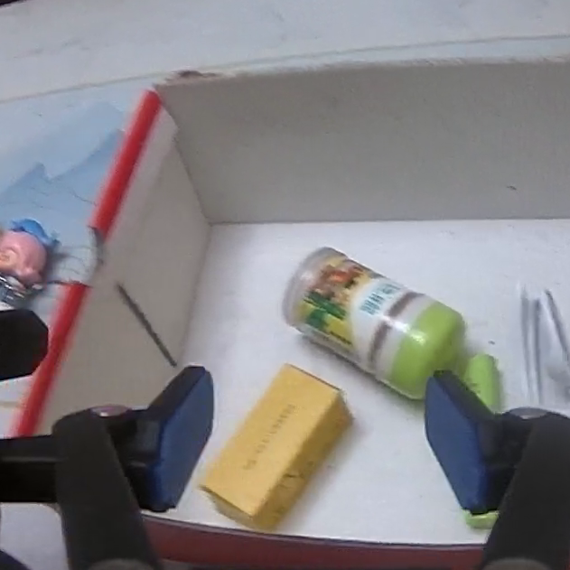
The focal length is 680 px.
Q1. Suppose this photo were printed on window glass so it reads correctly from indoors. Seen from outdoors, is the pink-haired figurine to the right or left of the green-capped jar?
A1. Right.

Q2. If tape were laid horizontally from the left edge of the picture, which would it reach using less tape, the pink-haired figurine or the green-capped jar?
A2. The pink-haired figurine.

